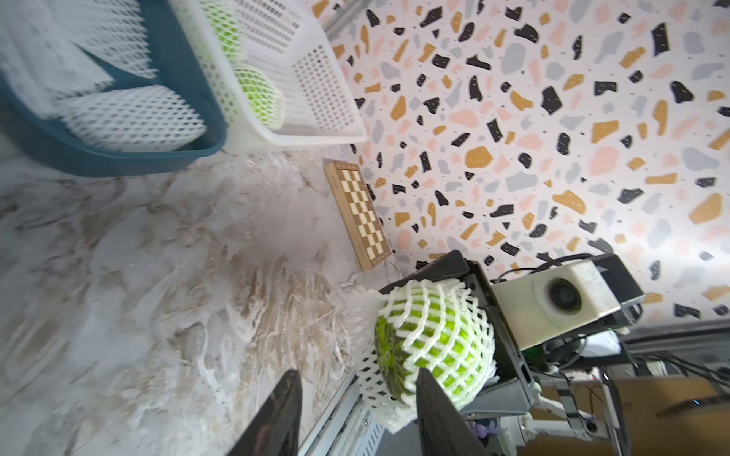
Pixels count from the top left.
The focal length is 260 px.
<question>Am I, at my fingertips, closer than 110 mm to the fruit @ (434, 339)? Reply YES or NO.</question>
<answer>YES</answer>
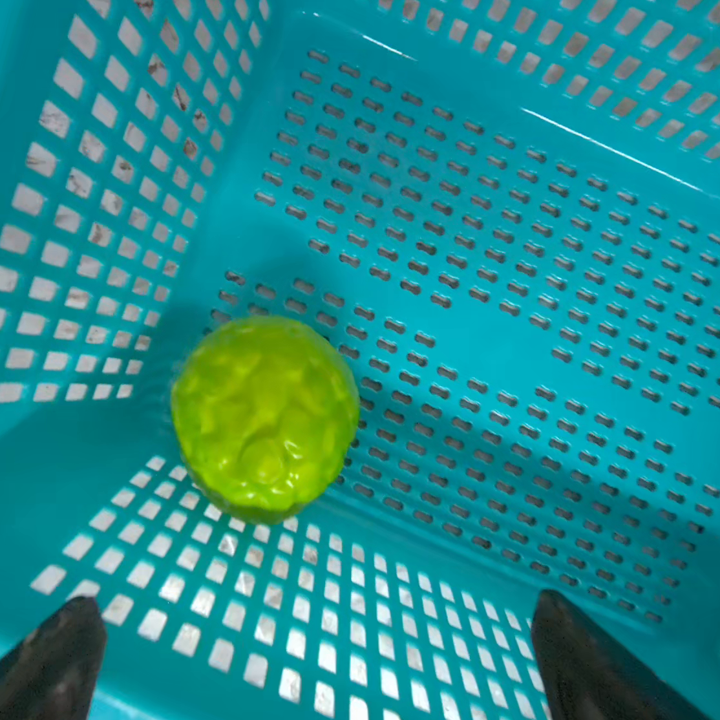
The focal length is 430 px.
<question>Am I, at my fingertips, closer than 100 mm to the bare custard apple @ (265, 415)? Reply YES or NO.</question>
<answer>YES</answer>
